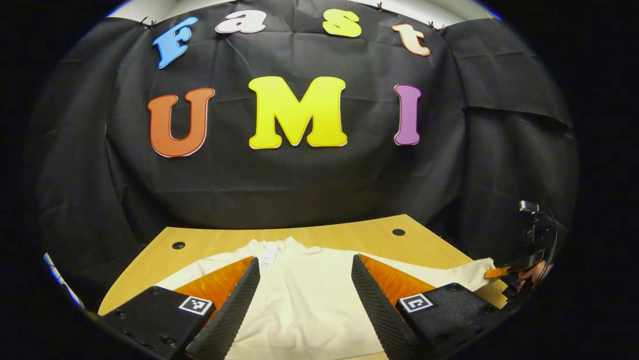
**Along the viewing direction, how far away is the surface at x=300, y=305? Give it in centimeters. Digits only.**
32

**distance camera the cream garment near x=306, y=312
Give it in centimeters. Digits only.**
30

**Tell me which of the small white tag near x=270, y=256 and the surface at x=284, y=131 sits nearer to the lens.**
small white tag near x=270, y=256

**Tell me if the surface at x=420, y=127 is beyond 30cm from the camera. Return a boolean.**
True

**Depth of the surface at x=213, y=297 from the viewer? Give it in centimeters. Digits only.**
7

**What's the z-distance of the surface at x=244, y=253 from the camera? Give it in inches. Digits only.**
20

